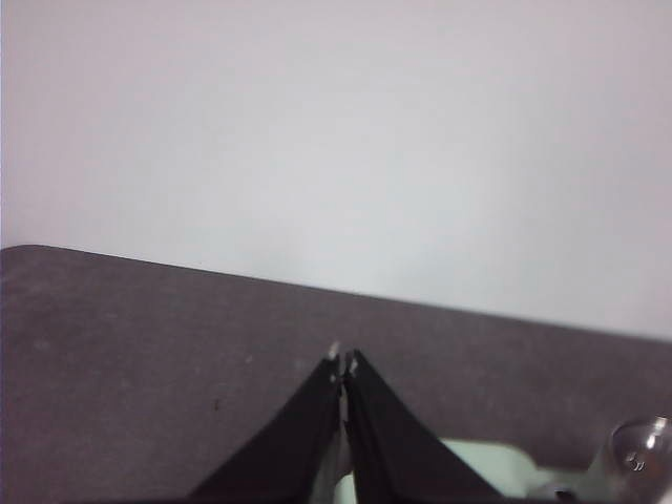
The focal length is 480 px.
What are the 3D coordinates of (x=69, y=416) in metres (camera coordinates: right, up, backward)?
(-0.272, -0.163, -0.475)

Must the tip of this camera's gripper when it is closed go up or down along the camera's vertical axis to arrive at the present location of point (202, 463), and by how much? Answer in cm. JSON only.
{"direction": "down", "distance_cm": 17.5}

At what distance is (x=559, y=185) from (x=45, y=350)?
2.415ft

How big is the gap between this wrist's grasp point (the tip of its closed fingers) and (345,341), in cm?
57.1

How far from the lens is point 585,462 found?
0.578m

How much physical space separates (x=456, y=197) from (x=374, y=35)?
0.880ft

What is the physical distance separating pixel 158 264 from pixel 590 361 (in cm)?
70.6

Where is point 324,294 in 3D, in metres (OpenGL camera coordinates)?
(-0.031, -0.070, -0.786)

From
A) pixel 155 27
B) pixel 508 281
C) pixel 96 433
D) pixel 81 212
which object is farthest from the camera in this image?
pixel 508 281

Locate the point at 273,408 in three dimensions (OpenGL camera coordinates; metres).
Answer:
(-0.080, -0.179, -0.545)

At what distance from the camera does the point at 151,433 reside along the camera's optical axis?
0.480 metres

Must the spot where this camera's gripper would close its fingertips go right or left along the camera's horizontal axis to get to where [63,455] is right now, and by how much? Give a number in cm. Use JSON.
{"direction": "left", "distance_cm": 25.8}

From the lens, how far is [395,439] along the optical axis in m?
0.080

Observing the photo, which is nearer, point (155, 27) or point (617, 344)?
point (155, 27)

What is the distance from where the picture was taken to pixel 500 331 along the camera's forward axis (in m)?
0.800

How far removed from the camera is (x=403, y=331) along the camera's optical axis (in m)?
0.743

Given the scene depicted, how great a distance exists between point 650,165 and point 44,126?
2.906 feet

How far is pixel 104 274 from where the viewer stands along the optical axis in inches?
27.26

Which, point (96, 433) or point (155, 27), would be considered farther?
point (155, 27)

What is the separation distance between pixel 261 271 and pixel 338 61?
34.2 centimetres

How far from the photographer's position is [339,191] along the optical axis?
0.726 meters

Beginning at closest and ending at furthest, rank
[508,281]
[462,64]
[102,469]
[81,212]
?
[102,469], [462,64], [81,212], [508,281]

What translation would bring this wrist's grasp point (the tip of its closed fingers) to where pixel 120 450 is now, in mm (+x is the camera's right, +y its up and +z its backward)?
(-214, -159, -333)

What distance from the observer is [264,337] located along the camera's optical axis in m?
0.653

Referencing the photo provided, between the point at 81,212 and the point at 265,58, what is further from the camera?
the point at 81,212

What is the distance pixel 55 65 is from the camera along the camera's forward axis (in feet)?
2.023

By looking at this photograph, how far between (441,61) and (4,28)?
560mm
